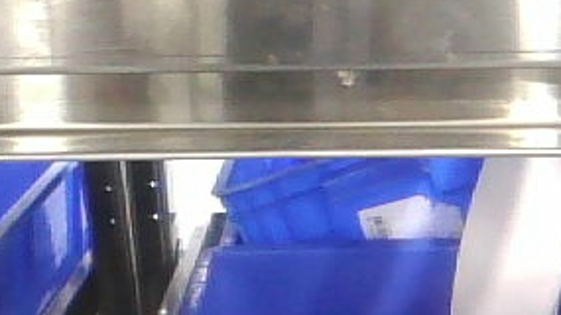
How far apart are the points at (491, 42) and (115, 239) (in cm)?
104.4
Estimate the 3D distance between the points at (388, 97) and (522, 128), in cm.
5.0
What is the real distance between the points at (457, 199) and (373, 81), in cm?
62.4
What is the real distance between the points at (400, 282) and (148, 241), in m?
0.49
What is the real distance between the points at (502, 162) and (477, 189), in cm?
3.9
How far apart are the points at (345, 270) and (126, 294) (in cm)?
49.3
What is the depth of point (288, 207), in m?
0.97
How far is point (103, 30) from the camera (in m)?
0.31
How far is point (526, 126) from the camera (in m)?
0.35
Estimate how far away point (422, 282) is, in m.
0.93
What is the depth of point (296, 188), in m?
0.96
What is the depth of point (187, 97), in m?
0.35
